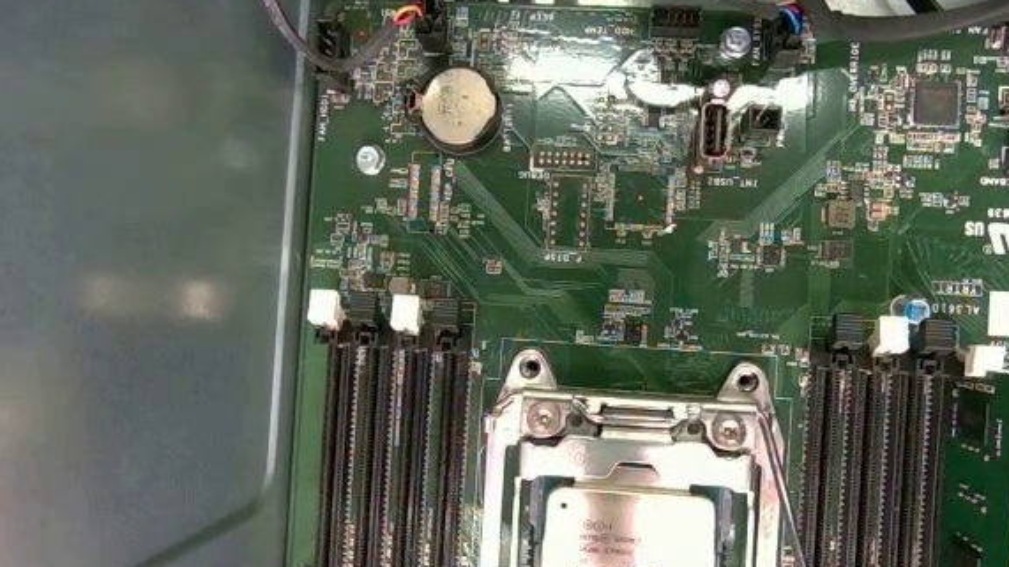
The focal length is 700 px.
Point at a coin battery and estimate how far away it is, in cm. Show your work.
Pixel: (462, 106)
Endpoints: (431, 73), (486, 142)
Size in the image = √((486 - 431)² + (142 - 73)²) = 88 px
Actual size ≈ 2.3 cm
Depth = focal length × actual size / size in the image = 700 × 2.3 / 88 = 18.3 cm
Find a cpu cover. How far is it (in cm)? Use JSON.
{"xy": [626, 430], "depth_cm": 17.5}
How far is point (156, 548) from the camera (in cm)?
13.5
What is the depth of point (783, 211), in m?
0.180
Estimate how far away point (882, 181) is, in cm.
17.9
